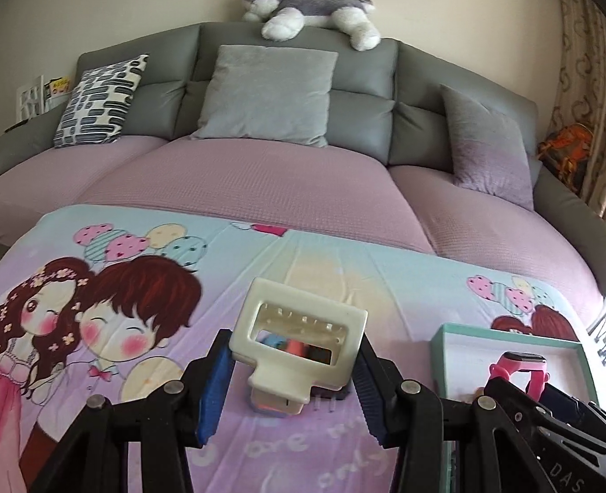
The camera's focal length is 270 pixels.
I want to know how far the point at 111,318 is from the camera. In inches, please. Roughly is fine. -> 8 in
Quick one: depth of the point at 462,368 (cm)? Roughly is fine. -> 22 cm
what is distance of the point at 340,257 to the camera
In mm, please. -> 346 mm
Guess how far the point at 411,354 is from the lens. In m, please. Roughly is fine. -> 0.24 m
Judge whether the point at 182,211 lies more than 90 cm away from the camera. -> no
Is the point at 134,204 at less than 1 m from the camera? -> yes
